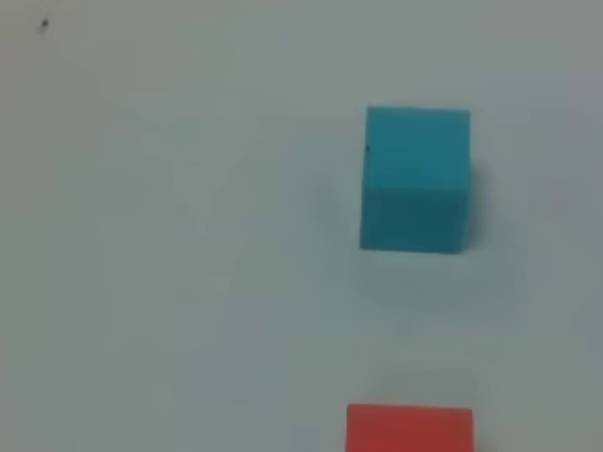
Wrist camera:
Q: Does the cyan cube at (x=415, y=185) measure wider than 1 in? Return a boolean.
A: True
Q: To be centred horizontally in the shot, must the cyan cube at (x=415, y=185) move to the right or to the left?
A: Left.
